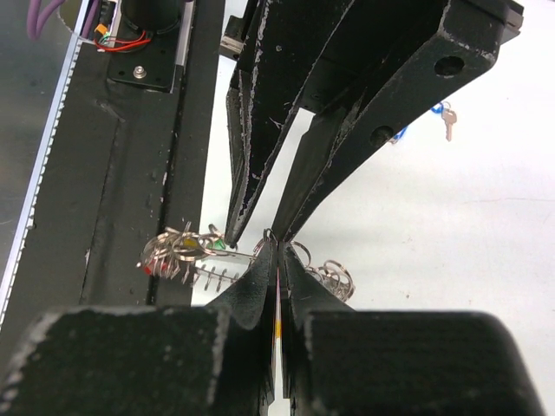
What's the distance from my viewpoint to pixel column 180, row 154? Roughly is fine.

Pixel column 180, row 154 sits about 39cm away.

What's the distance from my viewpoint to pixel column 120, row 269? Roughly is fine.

Pixel column 120, row 269 sits about 34cm away.

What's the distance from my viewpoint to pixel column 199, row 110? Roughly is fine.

Pixel column 199, row 110 sits about 42cm away.

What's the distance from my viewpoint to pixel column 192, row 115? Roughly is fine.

Pixel column 192, row 115 sits about 41cm away.

